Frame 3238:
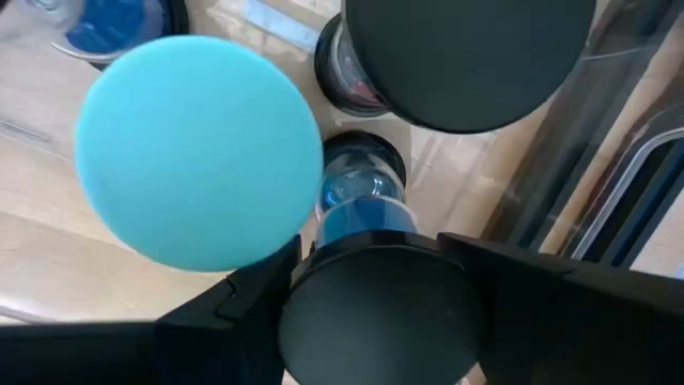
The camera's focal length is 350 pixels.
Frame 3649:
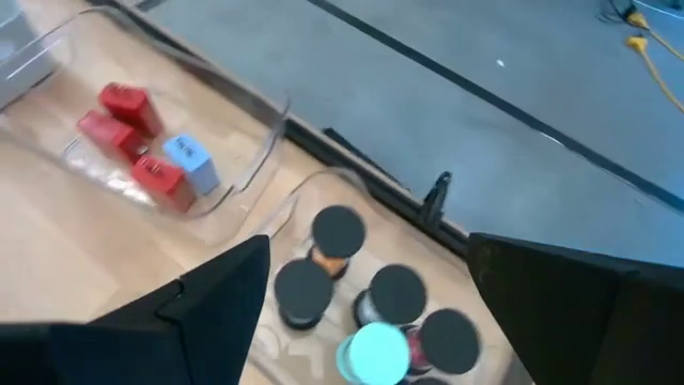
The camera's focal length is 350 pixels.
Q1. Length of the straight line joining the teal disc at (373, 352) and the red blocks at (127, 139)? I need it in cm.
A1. 33.0 centimetres or so.

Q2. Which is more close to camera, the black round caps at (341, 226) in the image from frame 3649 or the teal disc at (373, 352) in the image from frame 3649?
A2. Looks like the teal disc.

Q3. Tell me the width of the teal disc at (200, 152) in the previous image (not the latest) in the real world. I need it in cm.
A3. Roughly 4.3 centimetres.

